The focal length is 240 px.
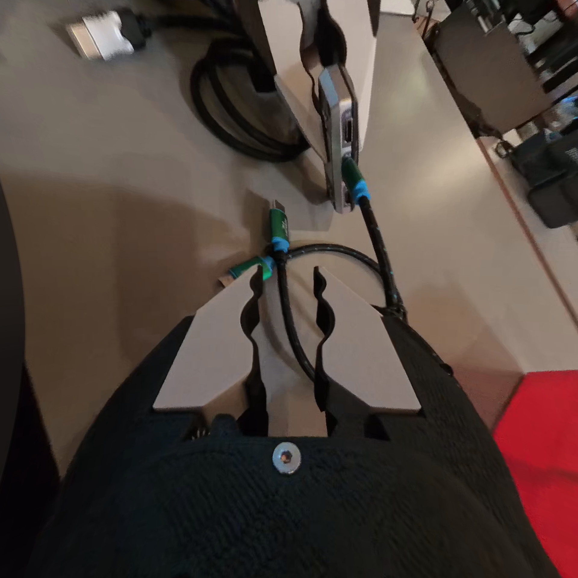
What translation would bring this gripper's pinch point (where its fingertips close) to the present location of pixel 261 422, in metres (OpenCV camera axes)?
(-0.018, 0.102, 0.008)

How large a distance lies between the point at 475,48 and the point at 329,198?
517mm

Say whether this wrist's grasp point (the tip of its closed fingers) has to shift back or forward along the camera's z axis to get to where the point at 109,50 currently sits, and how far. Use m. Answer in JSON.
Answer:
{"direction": "forward", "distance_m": 0.023}

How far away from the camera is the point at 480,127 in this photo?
43.9cm

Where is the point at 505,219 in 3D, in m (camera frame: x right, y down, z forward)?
(0.330, -0.107, 0.370)

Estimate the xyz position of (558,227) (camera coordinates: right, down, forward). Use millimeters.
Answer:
(491, -113, 441)

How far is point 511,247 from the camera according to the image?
1.163ft

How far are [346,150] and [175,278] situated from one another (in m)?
0.146

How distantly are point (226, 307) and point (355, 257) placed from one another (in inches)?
6.34

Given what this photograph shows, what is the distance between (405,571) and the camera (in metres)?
0.037

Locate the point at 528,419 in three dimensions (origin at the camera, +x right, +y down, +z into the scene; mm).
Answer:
(224, 123, 228)

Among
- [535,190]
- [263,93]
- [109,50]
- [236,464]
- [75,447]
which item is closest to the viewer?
[236,464]

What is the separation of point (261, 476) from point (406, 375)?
0.048 m

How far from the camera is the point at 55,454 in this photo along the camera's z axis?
12.0 cm

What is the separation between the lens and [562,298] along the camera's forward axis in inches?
14.84

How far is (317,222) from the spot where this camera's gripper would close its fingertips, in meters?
0.090

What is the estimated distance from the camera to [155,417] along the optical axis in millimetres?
62

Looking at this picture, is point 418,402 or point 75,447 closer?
point 418,402

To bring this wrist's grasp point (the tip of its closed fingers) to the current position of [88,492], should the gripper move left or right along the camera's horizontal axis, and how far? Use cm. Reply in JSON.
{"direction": "left", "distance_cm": 4.0}

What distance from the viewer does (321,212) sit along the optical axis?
0.229 metres

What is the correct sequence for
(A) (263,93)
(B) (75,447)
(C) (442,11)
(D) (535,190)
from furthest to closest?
(C) (442,11), (D) (535,190), (A) (263,93), (B) (75,447)

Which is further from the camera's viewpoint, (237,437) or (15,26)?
(15,26)

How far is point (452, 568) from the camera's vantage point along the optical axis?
0.037 metres

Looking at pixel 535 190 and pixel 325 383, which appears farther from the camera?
pixel 535 190

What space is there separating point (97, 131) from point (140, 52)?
8.8cm

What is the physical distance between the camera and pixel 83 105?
16.8cm

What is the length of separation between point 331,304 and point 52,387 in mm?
150
